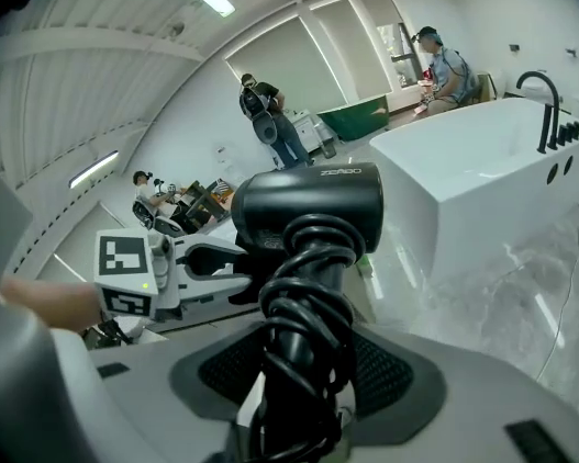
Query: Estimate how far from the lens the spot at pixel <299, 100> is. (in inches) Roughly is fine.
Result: about 110 in
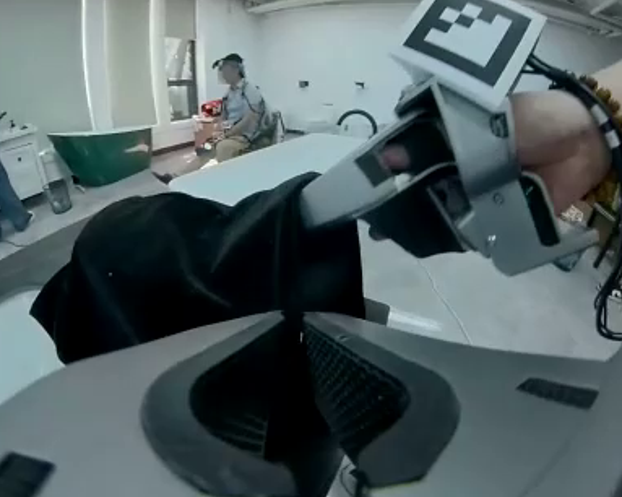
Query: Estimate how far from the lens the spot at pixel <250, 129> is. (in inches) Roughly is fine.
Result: about 79 in
